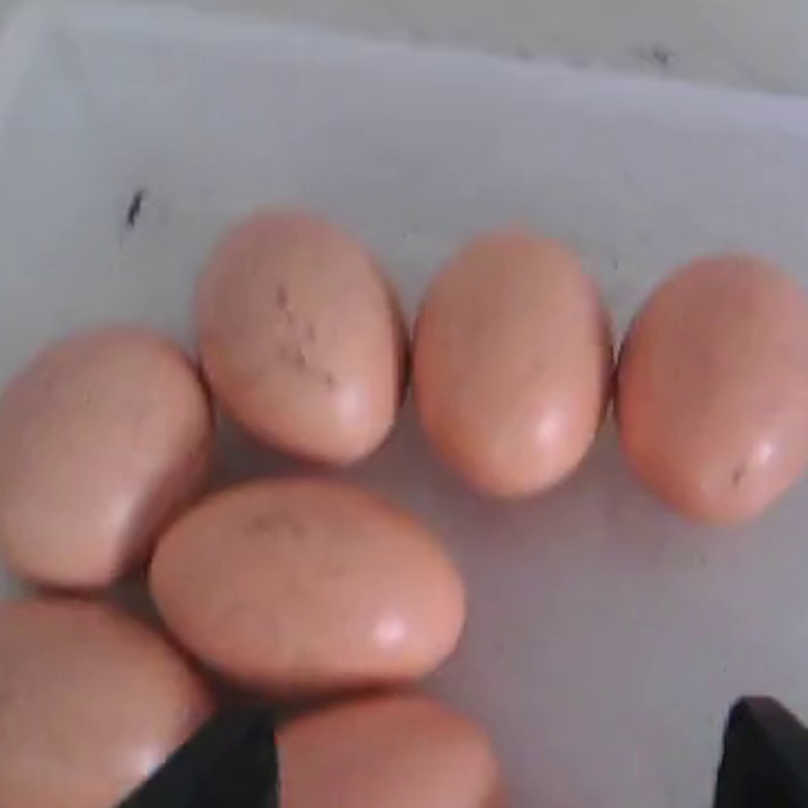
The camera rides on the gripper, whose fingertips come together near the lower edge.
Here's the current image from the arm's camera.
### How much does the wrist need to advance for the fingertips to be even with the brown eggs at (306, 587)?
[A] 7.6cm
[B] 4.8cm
A

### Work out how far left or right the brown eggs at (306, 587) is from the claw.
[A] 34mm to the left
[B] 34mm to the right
A

